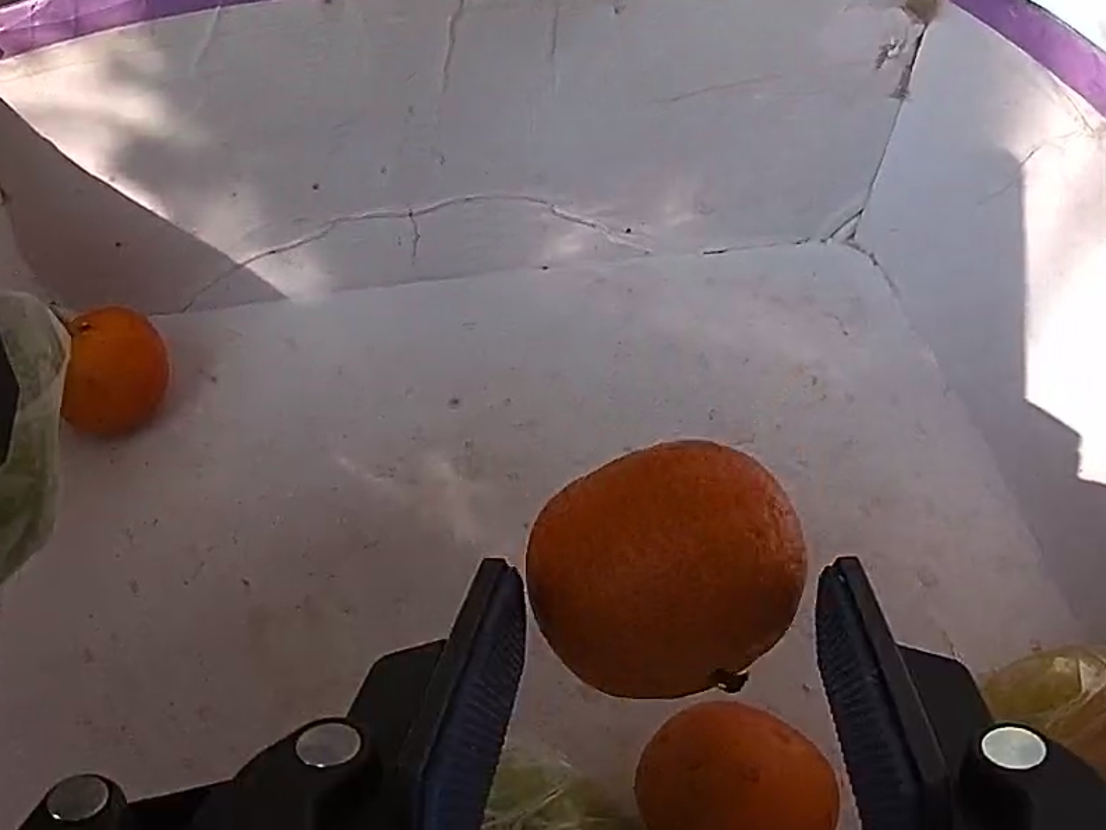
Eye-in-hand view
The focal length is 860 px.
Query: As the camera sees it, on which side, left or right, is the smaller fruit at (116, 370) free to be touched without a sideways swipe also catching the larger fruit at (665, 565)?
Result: left
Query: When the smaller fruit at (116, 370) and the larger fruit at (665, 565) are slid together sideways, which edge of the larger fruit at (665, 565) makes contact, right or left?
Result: left
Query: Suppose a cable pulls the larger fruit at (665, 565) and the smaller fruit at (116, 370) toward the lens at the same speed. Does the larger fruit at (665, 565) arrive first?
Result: yes
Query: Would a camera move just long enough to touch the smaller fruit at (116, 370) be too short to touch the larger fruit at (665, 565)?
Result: no
